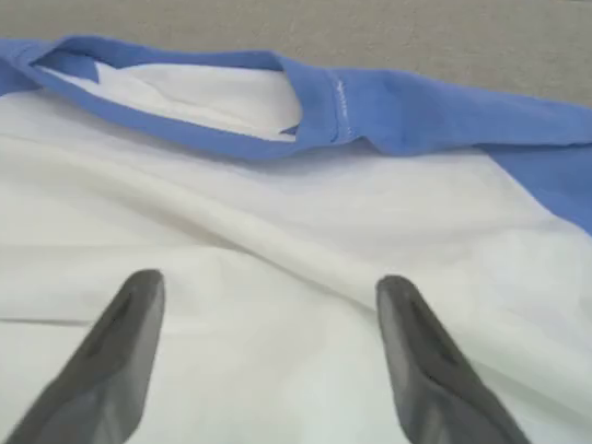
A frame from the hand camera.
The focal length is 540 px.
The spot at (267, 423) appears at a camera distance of 0.159 metres.
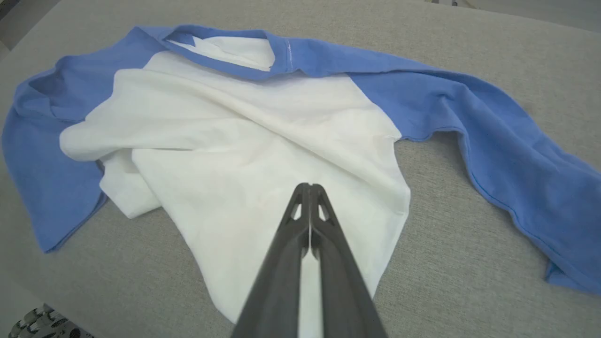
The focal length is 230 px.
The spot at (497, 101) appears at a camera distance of 0.201 metres.
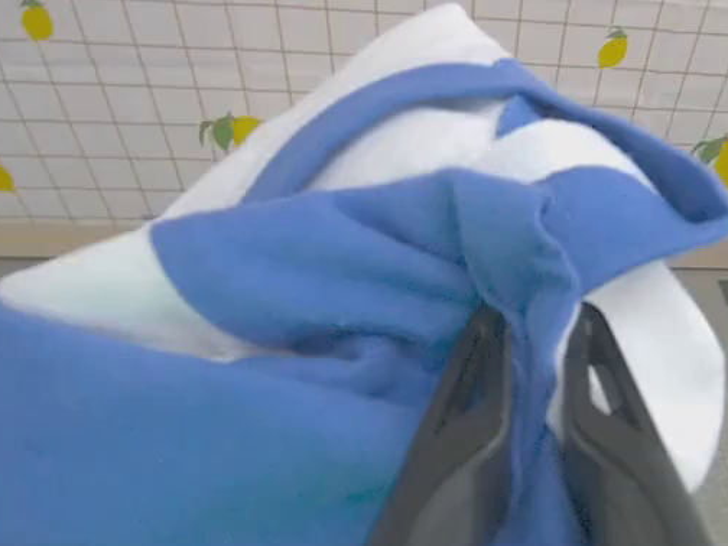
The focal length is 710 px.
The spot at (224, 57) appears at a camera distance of 0.772 metres.
